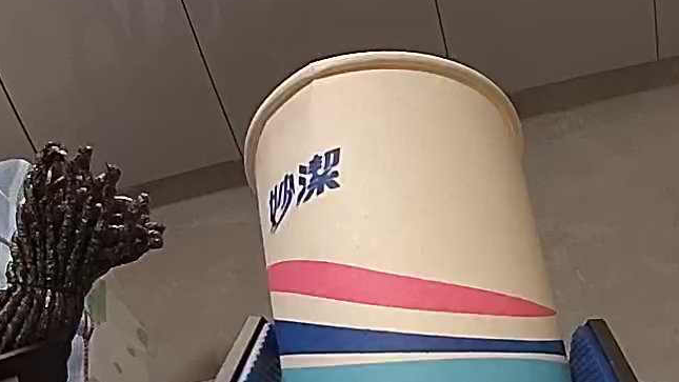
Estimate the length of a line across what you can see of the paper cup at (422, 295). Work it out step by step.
Physical size ≈ 4.8 cm
Endpoints: (275, 325), (545, 271)
Size in the image = √((545 − 275)² + (325 − 271)²) = 275 px
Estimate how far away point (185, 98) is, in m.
1.147
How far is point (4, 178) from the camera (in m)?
0.484
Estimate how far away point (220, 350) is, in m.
0.939
